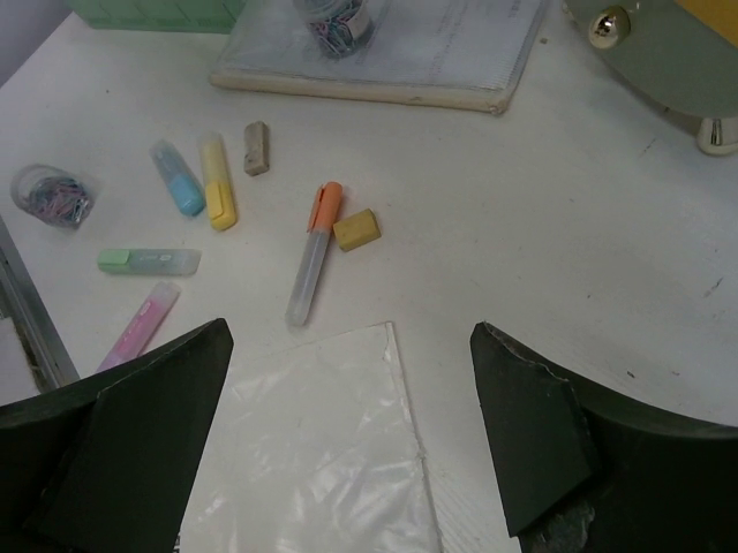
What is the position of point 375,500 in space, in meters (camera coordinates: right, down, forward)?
(0.004, 0.134, 0.277)

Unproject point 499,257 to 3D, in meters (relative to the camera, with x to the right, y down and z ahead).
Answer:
(0.089, -0.018, 0.308)

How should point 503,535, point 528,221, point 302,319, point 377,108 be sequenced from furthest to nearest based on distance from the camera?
point 377,108 > point 302,319 > point 528,221 > point 503,535

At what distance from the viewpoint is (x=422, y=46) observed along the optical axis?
1.304 feet

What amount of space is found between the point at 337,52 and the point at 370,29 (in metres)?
0.04

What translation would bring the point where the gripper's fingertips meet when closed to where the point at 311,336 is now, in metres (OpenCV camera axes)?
(-0.037, 0.024, 0.190)

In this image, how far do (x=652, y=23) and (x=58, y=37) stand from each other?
0.81 m

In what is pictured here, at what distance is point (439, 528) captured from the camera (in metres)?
0.26

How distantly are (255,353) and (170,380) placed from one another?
251 mm

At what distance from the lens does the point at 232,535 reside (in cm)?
29.4

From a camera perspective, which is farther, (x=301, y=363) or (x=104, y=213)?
(x=104, y=213)

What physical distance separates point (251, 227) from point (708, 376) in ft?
1.13

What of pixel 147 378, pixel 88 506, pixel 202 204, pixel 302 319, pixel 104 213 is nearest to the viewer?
pixel 88 506

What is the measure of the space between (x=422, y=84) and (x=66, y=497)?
381mm

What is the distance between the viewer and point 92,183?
20.31 inches

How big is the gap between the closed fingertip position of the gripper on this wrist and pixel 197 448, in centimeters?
5.6

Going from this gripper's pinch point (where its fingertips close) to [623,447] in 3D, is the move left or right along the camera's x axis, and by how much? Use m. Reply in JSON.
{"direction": "right", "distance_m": 0.042}

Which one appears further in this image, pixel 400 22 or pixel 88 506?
pixel 400 22

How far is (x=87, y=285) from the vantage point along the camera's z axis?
17.91 inches

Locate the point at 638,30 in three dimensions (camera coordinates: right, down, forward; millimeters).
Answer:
(156, -147, 260)

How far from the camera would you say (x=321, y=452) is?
299 mm

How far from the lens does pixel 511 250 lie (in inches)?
12.07

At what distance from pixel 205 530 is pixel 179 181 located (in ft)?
1.01

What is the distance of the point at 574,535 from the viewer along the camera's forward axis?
0.261ft

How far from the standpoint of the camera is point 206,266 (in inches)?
15.90

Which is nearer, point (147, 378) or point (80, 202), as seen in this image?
point (147, 378)

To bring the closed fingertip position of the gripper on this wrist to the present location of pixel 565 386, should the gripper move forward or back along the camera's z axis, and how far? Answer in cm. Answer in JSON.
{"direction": "back", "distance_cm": 5.8}
